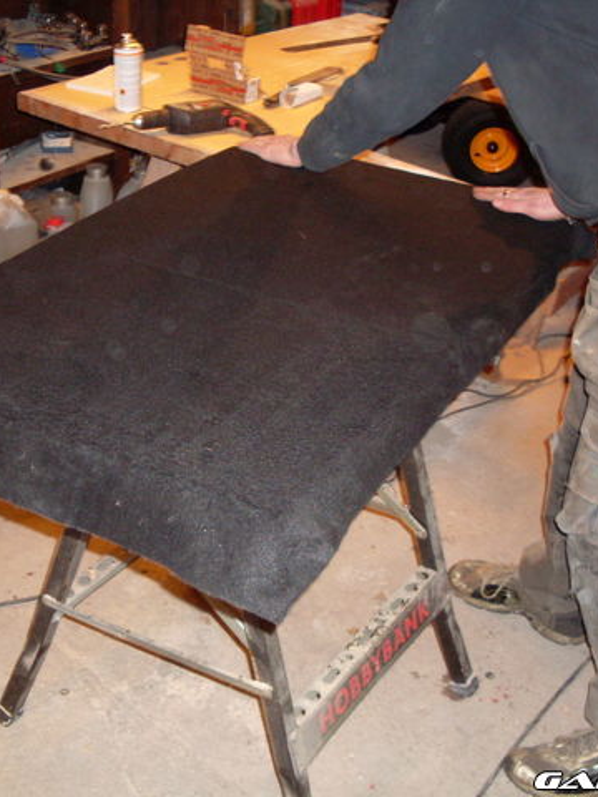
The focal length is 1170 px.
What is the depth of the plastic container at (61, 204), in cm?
395.0
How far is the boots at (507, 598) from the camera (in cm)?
236.2
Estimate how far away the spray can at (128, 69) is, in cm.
263.8
